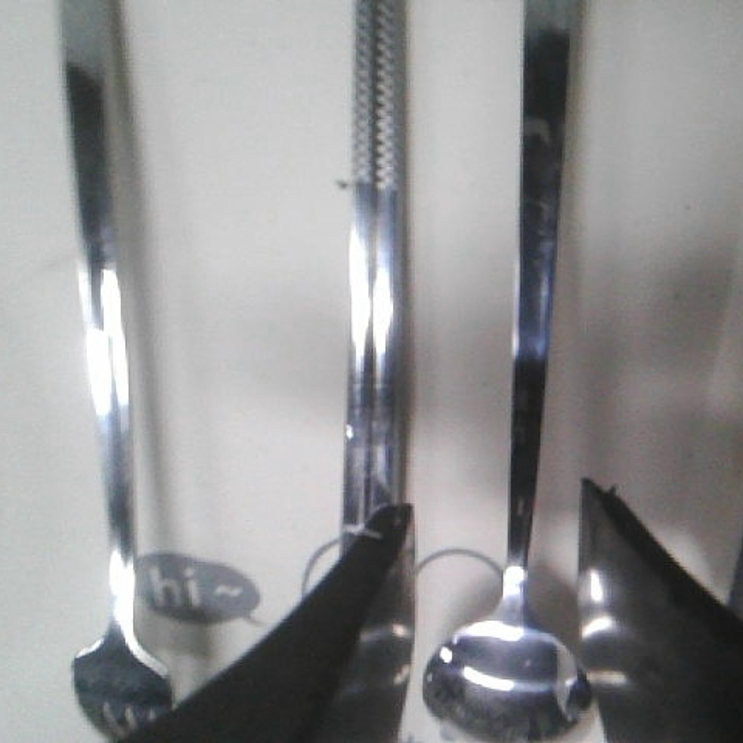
**Fingertips to the spoon at x=502, y=680, what's the distance? Answer in a sentence.**
The gap from the gripper tips to the spoon at x=502, y=680 is around 5.5 cm.

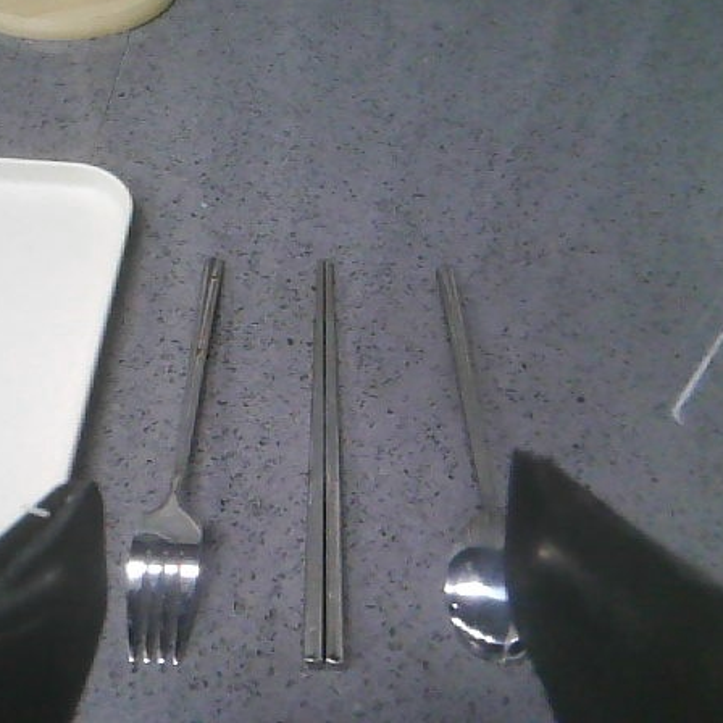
**Fingertips to the spoon, what's the distance? Answer in a sentence.**
The gap from the gripper tips to the spoon is around 18.7 cm.

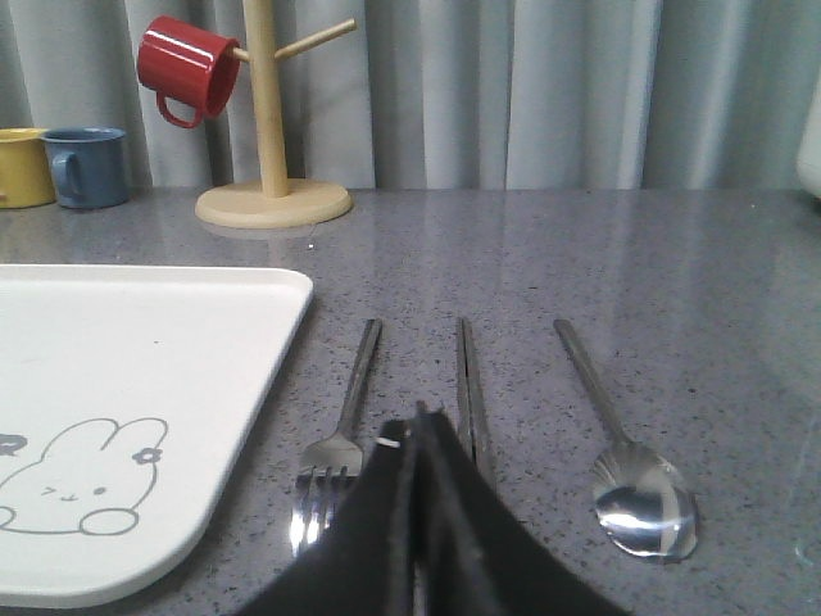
**Fingertips to the spoon, what's the distance? Answer in a sentence.**
The gap from the gripper tips to the spoon is around 15.5 cm.

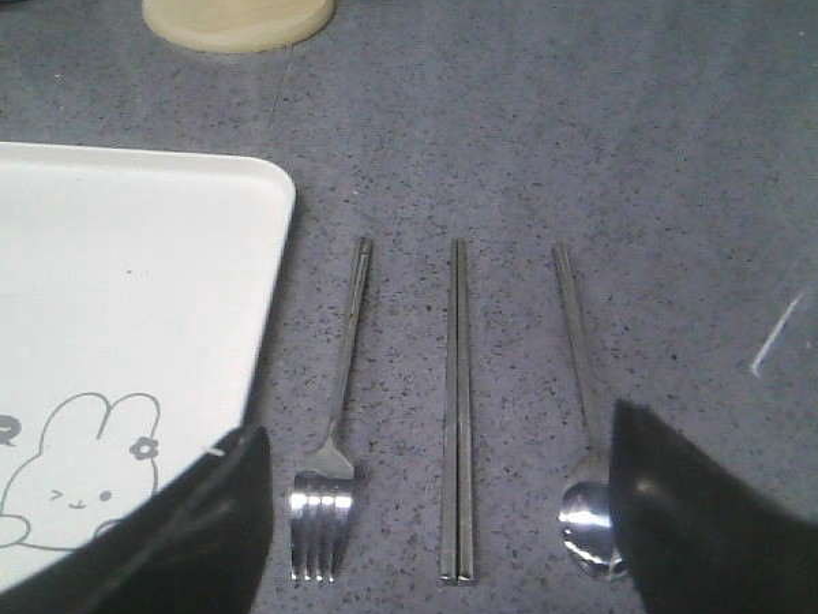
**Fingertips to the spoon, what's the distance? Answer in a sentence.**
The gap from the gripper tips to the spoon is around 18.7 cm.

